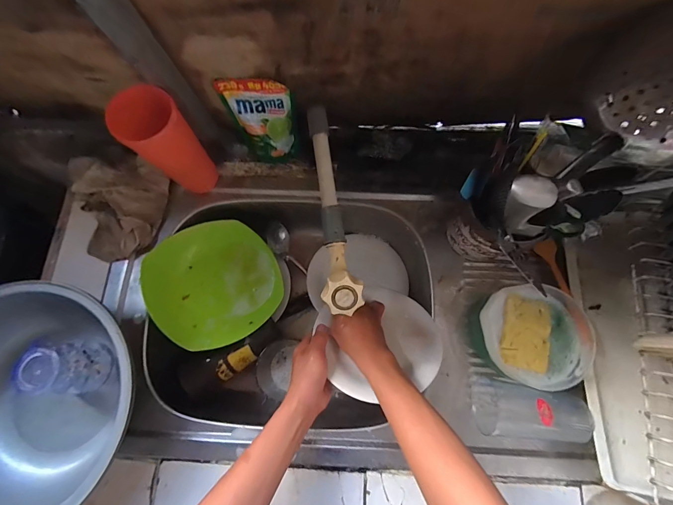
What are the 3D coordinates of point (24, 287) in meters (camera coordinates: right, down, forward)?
(-0.454, 0.051, 0.463)

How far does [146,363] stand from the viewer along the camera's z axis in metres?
0.512

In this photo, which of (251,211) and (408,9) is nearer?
(408,9)

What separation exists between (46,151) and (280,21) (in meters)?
0.597

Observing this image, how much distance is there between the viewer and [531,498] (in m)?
0.445

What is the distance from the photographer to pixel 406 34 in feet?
1.255

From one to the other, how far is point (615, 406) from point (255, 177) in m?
0.670

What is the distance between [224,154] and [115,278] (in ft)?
0.945

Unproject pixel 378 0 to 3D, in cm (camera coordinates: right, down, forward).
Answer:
(4.5, -26.9, 34.0)

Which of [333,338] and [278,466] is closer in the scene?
[278,466]

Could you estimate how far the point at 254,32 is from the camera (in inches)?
14.91

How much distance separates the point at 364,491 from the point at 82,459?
0.402m

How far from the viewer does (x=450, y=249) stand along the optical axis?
555 millimetres

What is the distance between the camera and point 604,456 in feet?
1.341

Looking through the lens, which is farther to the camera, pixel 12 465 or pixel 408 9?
pixel 12 465

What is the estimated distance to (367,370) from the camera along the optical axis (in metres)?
0.428

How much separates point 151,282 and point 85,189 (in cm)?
20.6

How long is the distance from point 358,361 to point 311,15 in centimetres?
42.9

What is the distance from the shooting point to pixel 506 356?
450 millimetres

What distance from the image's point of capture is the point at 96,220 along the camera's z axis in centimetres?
57.3

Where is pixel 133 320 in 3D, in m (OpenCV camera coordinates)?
(-0.337, 0.113, 0.529)
